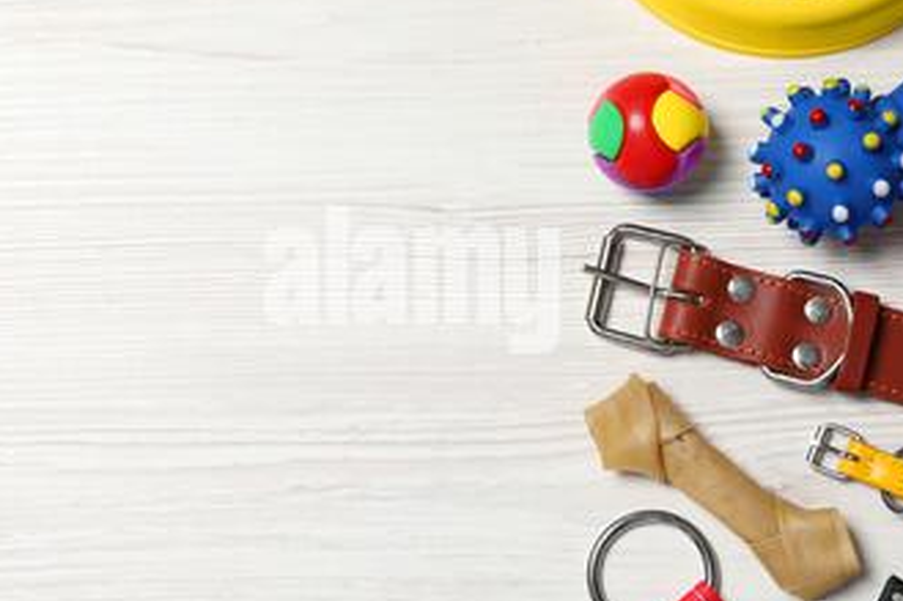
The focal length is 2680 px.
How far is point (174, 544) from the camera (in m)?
1.114
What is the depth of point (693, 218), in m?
1.116
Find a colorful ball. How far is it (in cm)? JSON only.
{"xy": [649, 133], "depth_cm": 106.9}
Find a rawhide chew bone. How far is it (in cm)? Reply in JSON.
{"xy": [723, 489], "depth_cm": 109.0}
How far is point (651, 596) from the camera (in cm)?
110.5
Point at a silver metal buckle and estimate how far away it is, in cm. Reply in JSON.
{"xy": [651, 289], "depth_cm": 110.2}
